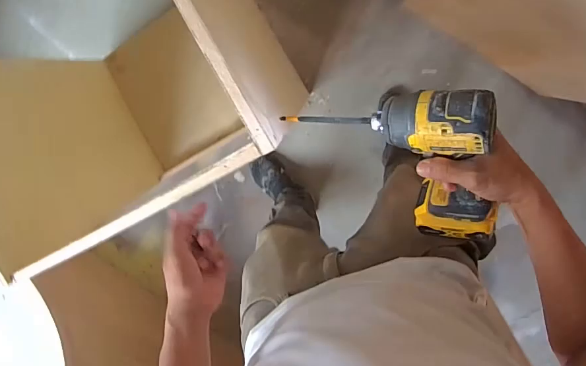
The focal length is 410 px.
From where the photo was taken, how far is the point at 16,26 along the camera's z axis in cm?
130.5

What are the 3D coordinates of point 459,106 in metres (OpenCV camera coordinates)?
(0.153, -0.065, 0.345)

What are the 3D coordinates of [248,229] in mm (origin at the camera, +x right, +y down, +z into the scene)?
(-150, 163, 1389)

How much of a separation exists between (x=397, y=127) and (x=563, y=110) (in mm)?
1234

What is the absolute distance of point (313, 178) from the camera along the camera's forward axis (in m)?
1.36

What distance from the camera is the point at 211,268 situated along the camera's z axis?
0.52 metres

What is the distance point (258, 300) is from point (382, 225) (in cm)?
24.2

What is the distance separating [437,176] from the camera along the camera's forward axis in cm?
40.3

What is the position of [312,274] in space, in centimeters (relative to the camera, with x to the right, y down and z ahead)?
(3.0, 14.3, 61.9)

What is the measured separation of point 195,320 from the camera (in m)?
0.47

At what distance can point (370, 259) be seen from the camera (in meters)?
0.59

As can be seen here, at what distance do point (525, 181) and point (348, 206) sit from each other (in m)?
1.08

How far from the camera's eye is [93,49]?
134.9 centimetres

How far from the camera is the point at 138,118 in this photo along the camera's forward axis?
1280 mm

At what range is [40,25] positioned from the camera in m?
1.30
